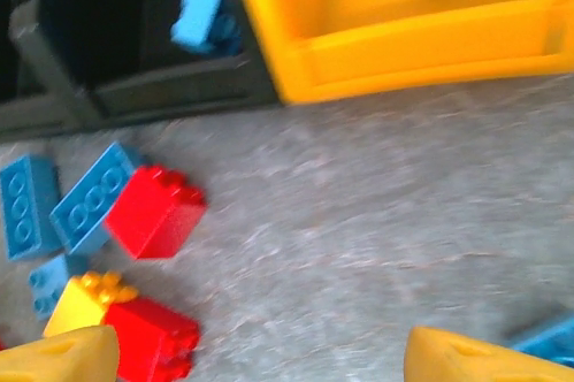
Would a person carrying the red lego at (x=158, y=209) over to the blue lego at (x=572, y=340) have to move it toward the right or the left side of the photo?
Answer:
right
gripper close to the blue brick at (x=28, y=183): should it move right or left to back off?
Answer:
right
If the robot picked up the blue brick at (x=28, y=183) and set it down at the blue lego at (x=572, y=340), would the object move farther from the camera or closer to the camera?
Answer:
closer
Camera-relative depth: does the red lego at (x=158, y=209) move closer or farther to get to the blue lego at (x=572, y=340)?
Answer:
closer
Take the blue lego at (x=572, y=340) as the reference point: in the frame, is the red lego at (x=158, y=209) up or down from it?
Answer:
up
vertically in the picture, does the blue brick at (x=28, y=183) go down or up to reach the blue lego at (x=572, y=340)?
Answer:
down
